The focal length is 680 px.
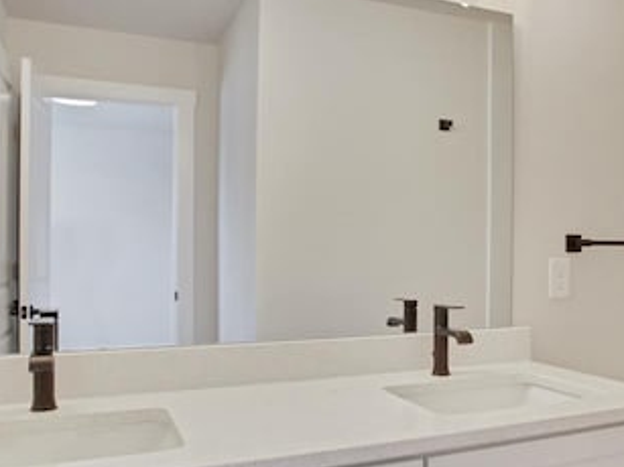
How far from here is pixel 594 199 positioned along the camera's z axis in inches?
78.5

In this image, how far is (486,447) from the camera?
3.87 feet

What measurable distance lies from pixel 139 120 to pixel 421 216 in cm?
75

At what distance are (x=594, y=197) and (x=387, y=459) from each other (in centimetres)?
125

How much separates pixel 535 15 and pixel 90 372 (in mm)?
1515

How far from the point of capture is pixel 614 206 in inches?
79.7

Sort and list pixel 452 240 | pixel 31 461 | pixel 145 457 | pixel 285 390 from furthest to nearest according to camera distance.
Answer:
pixel 452 240 → pixel 285 390 → pixel 31 461 → pixel 145 457

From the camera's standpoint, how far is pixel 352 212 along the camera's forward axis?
1.74 metres

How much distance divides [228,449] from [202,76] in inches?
35.4

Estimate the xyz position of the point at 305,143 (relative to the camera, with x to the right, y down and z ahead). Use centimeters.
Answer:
(-1, -22, 170)

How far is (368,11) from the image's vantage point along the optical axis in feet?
5.76

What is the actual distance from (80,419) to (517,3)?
5.08 ft

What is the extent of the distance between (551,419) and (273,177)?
852 mm

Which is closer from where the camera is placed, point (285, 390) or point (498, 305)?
point (285, 390)

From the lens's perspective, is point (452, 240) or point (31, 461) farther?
point (452, 240)

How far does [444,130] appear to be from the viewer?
1.84 metres

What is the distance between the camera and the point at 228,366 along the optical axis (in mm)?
1588

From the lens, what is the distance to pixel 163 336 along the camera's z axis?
157cm

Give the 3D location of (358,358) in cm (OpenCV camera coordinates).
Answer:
(12, 31, 171)

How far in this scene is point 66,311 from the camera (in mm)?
1534

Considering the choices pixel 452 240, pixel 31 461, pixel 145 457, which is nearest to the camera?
pixel 145 457

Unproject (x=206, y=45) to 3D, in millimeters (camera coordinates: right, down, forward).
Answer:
(-241, -438, 1620)

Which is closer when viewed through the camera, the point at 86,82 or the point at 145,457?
the point at 145,457
